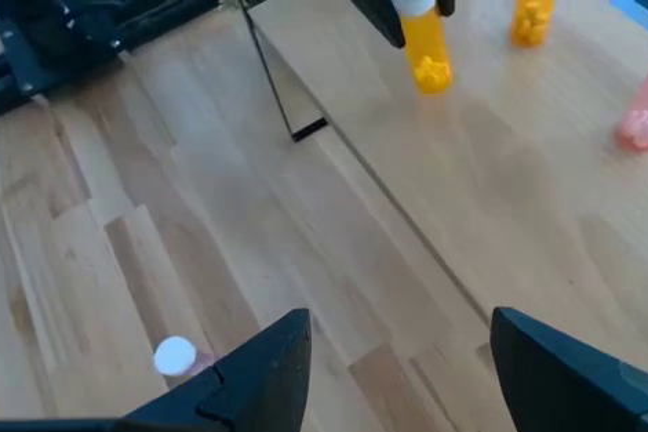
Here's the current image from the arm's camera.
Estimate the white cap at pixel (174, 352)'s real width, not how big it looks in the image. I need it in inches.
1.0

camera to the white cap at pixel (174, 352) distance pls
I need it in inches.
12.3

